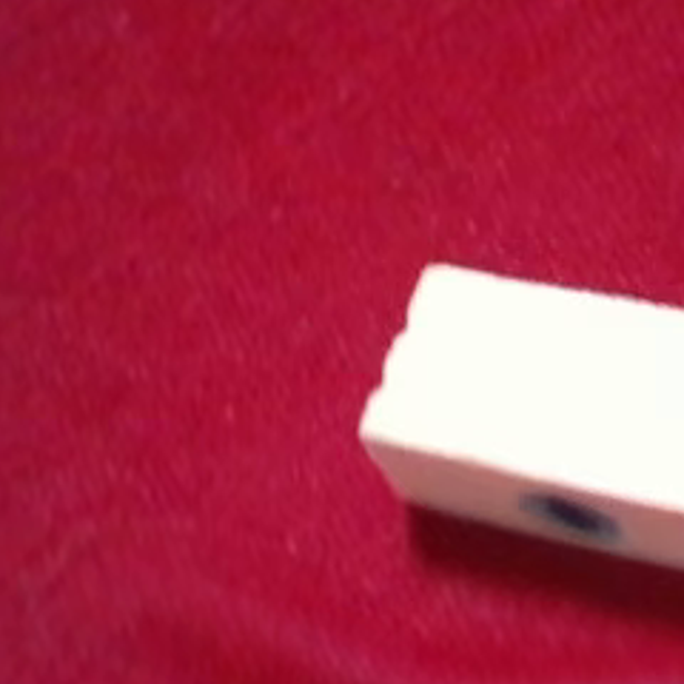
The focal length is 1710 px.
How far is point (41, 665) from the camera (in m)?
0.287
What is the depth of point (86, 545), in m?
0.294
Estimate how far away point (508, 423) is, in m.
0.254
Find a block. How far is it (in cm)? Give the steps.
Pixel: (611, 423)
Endpoints: (561, 540), (613, 298)
Size in the image = √((613 - 561)² + (540 - 298)²) = 248 px
True size ≈ 4.0 cm
Depth = focal length × true size / size in the image = 1710 × 4.0 / 248 = 27.6 cm
